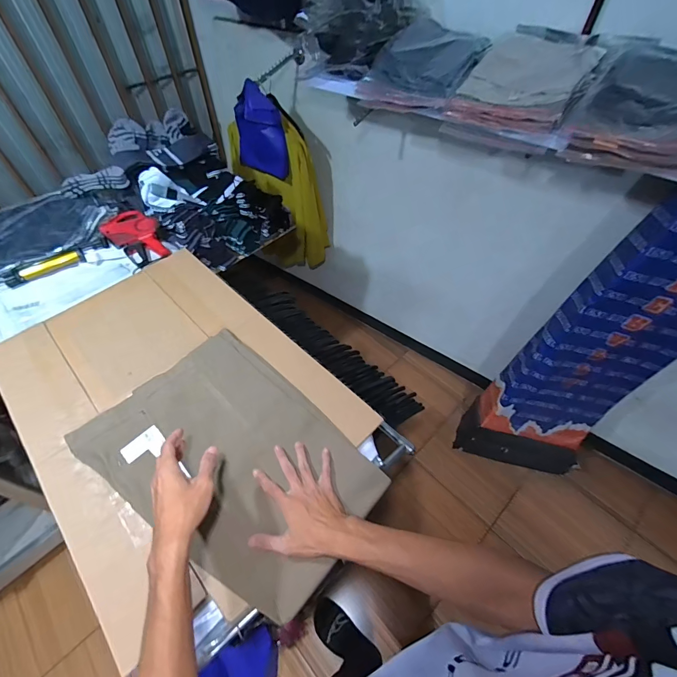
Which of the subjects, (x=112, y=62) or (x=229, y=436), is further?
(x=112, y=62)

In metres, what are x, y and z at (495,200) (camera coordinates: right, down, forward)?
(0.616, -0.542, 1.378)

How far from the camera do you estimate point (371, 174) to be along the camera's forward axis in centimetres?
161.2

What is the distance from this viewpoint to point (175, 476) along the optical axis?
1.526 feet

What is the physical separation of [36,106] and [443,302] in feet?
6.777

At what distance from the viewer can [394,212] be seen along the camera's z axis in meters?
1.695

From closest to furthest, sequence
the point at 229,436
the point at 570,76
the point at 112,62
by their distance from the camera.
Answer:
the point at 229,436 < the point at 570,76 < the point at 112,62

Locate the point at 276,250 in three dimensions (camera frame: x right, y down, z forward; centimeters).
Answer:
(-36.9, -52.2, 208.3)

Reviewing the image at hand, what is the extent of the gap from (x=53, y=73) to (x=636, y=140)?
2181 millimetres

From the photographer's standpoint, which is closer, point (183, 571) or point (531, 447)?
point (183, 571)

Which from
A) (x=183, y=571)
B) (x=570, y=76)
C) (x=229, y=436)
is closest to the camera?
(x=183, y=571)

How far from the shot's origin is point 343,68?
1.130 metres

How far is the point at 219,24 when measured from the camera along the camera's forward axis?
1630 mm

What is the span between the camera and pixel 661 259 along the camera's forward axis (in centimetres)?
89.5

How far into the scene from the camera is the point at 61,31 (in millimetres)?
1482

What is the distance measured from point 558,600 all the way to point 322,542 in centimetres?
28.6

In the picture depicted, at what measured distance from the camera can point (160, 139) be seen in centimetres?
119.0

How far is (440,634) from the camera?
48.8 cm

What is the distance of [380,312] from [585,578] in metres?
1.674

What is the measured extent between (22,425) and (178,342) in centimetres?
31.0

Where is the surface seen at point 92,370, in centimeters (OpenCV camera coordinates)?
(-52.2, 6.9, 74.7)

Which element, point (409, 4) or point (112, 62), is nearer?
point (409, 4)

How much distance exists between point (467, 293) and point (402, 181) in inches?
23.04
